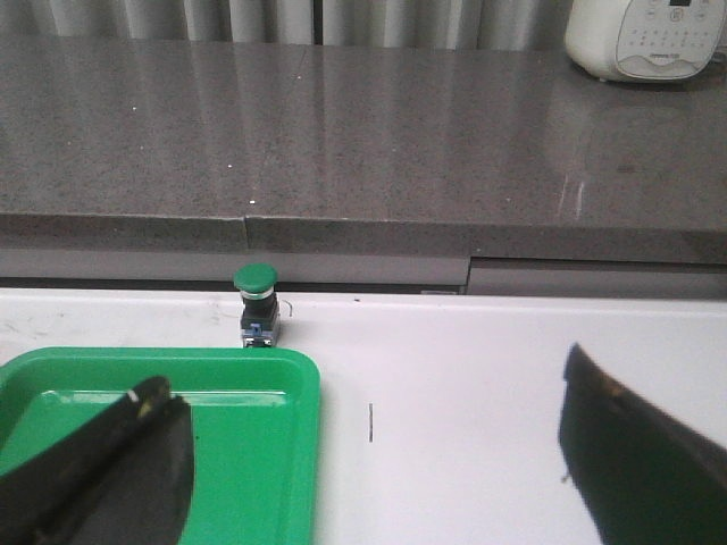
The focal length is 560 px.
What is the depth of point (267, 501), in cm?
39.6
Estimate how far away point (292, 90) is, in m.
0.837
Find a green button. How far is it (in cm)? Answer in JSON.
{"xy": [256, 277], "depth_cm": 48.8}
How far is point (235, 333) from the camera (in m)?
0.539
